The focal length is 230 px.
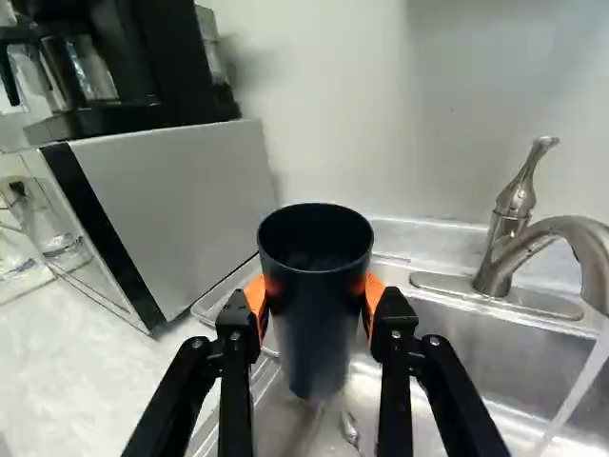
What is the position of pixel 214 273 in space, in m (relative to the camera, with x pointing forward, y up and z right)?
(0.462, -0.074, -0.200)

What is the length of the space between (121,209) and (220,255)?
0.629 ft

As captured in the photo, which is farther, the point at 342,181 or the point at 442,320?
the point at 342,181

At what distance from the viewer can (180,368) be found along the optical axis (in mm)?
107

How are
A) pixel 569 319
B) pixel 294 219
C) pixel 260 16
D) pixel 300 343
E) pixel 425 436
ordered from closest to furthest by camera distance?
1. pixel 300 343
2. pixel 294 219
3. pixel 569 319
4. pixel 425 436
5. pixel 260 16

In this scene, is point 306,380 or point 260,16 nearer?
point 306,380

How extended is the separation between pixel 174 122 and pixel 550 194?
656 millimetres

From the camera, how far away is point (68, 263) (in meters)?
0.702

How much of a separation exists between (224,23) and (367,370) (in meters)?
0.856

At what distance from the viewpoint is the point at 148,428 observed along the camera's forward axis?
0.083 m

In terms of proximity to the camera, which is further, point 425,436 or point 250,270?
point 250,270

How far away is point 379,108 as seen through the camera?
17.76 inches

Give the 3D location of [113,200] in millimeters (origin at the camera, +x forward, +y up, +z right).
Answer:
(295, 48, -262)

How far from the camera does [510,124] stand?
372 mm

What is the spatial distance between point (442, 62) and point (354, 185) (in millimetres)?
268

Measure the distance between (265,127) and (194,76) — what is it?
8.28 inches

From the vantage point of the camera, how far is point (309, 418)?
1.353 ft

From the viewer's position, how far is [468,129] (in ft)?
1.319

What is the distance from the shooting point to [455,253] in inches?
18.98

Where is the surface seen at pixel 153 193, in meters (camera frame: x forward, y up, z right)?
(0.338, 0.065, -0.238)

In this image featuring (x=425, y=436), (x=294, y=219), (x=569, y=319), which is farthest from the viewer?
(x=425, y=436)

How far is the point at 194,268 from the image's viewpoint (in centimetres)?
41.9

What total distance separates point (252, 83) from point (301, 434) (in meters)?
0.747
